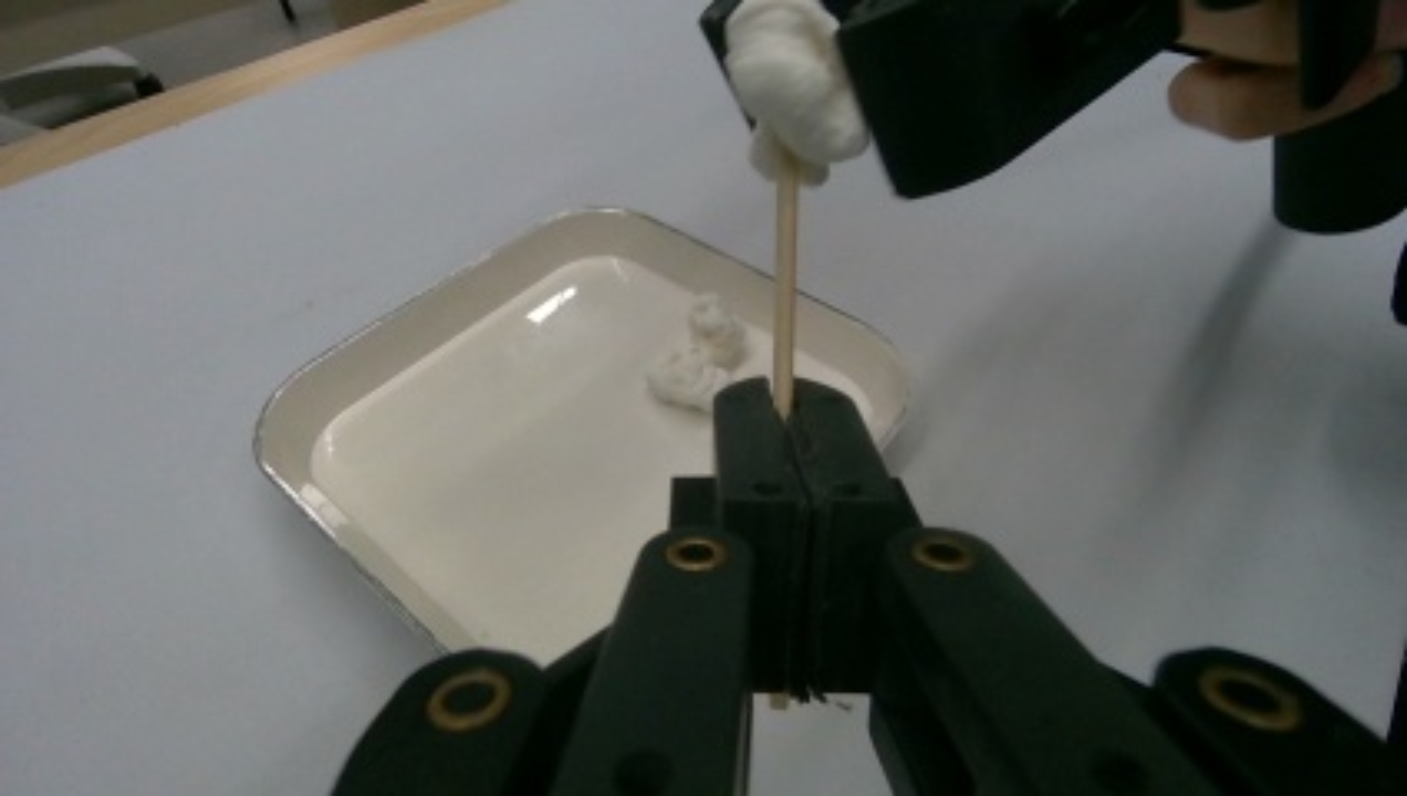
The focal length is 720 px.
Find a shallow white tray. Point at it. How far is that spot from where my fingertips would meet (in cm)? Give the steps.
Where the fingertips would meet: pixel (769, 439), depth ≈ 11.2 cm
Shallow white tray: pixel (472, 442), depth ≈ 21.6 cm
Forward = object depth - fingertip depth = 21.6 - 11.2 = 10.4 cm
Right of the fingertips ≈ -7.9 cm
Down from the fingertips ≈ 0.7 cm
Distance = √(forward² + right² + down²) = √(10.4² + (-7.9)² + 0.7²) = 13.1 cm
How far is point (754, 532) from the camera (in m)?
0.08
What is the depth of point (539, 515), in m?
0.20
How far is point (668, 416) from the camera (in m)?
0.22
